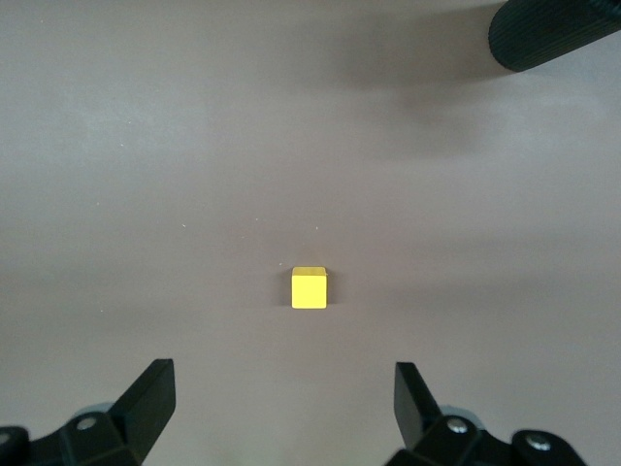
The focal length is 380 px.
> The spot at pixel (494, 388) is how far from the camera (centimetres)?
62 centimetres
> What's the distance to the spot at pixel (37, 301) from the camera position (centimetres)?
59 centimetres
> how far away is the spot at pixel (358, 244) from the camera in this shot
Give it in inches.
23 inches
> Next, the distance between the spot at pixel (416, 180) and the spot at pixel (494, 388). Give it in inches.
15 inches
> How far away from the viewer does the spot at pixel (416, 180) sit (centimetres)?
56 centimetres
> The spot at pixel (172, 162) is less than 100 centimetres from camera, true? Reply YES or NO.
YES
